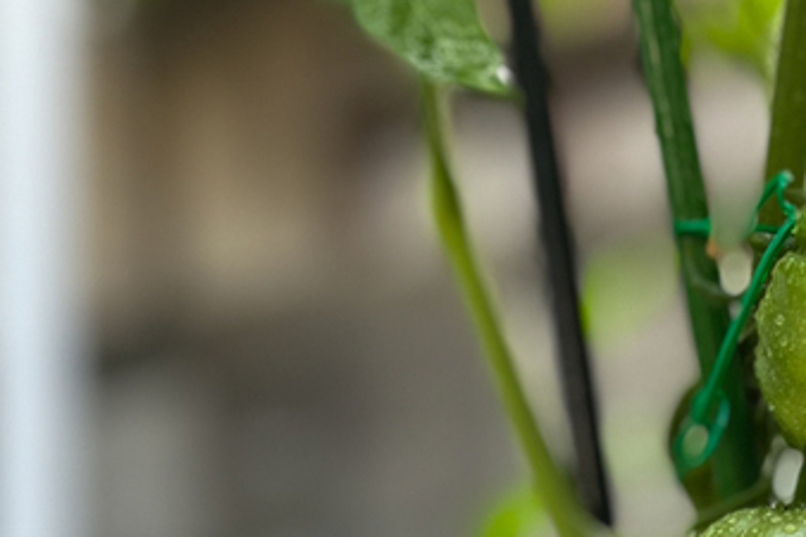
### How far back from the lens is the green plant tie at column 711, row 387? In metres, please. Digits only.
0.44

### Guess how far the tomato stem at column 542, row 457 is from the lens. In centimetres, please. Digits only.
51

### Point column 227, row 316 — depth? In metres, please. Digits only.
3.00

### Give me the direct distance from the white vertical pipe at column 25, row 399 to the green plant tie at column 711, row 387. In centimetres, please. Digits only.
256

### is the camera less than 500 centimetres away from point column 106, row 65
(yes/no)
Yes

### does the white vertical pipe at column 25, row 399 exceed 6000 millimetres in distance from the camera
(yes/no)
No

